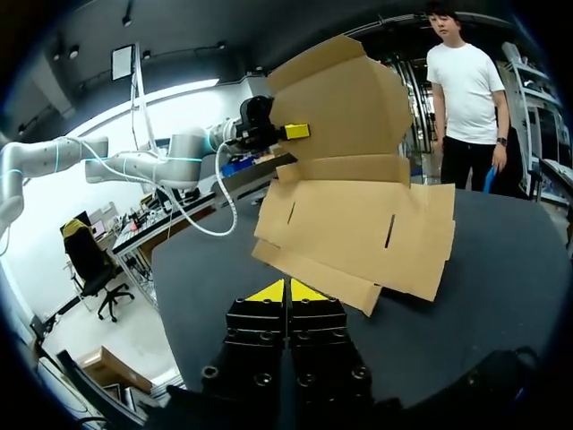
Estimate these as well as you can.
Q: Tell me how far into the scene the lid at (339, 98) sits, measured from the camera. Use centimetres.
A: Approximately 22.0 centimetres.
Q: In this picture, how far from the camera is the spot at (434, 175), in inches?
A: Approximately 92.7 inches.
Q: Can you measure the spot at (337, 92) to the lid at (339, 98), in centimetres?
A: Approximately 0.9 centimetres.
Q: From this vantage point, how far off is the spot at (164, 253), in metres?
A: Approximately 0.523 metres.
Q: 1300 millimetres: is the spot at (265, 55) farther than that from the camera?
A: Yep.
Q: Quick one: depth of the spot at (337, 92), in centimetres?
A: Approximately 21.7 centimetres.
